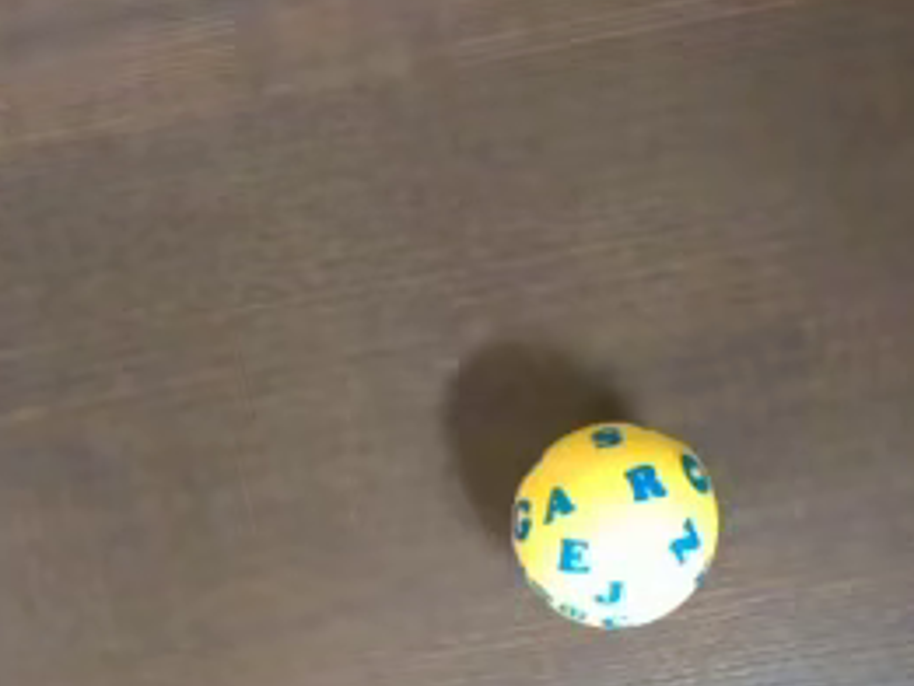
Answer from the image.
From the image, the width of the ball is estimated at 63 mm.
